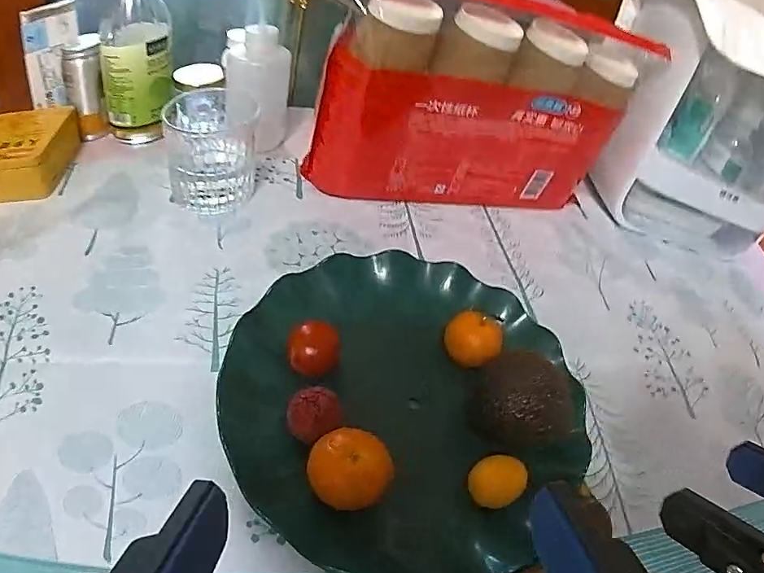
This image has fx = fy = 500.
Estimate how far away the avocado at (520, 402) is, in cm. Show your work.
Physical span ≈ 5.8 cm
Endpoints: (516, 350), (524, 446)
Span in the image = √((524 − 516)² + (446 − 350)²) = 96 px
Distance from the camera = focal length × physical span / span in the image = 500 × 5.8 / 96 = 30.2 cm
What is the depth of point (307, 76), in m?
0.533
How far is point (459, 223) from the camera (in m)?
0.453
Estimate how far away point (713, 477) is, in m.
0.343
